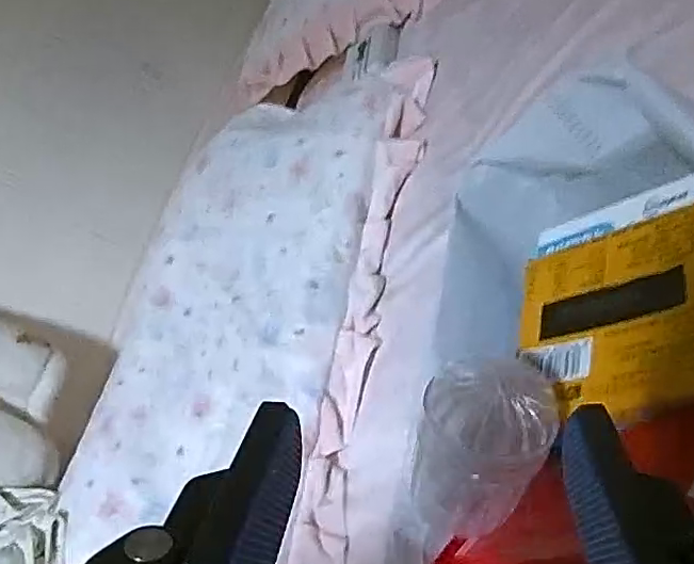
Does the photo show a jar? (Y/N) Y
Could you check which is nearer to the camera, the surface at (x=453, y=295) or the surface at (x=221, y=34)? surface at (x=453, y=295)
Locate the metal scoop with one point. not visible
